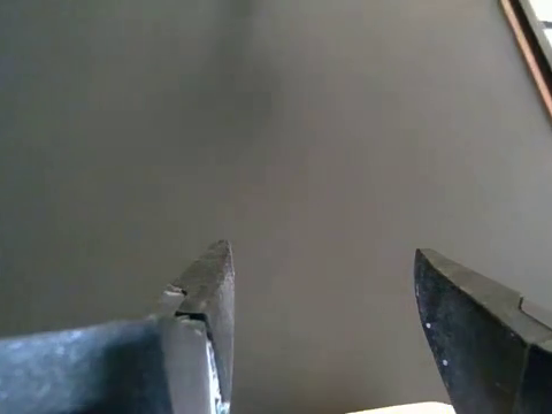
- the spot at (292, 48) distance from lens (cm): 40.9
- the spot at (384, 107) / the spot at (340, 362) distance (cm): 26.6
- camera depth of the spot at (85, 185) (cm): 31.2
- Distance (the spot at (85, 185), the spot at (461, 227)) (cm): 34.4
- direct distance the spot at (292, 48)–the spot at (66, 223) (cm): 28.1
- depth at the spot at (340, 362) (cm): 29.3
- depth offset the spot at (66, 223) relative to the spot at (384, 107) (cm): -10.4
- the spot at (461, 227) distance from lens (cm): 36.1
